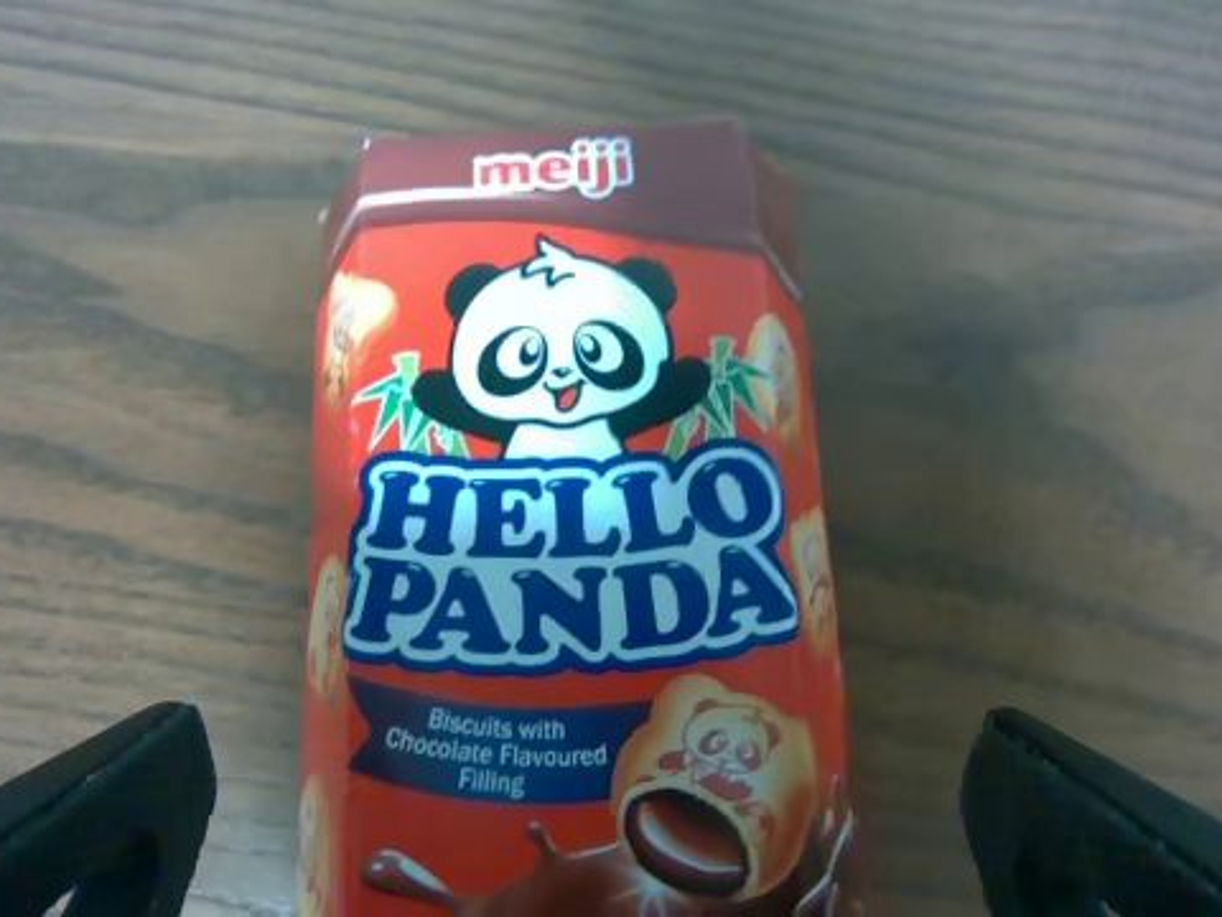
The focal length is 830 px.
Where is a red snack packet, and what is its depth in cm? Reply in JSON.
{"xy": [579, 696], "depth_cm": 10.2}
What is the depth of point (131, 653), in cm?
14.6
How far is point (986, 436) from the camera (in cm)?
15.6
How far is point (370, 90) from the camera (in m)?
0.178
